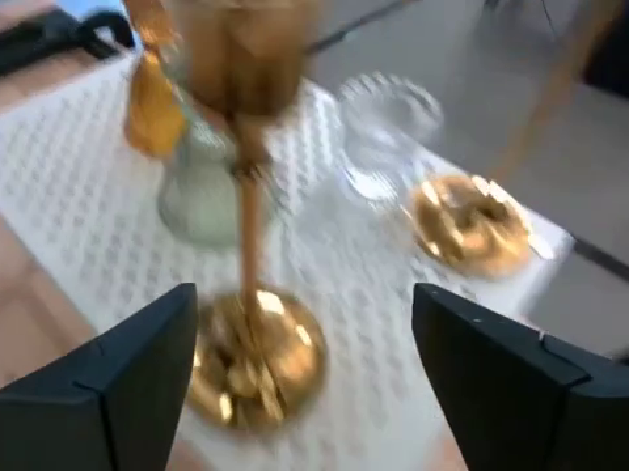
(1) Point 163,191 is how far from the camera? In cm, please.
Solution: Estimated at 22.1 cm.
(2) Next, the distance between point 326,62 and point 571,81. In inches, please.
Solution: It comes to 46.1 in.
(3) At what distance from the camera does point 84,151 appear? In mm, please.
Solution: 252 mm or so.
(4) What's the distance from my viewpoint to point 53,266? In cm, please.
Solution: Looks like 20.3 cm.
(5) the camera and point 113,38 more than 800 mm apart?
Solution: No
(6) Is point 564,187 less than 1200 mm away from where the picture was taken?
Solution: No
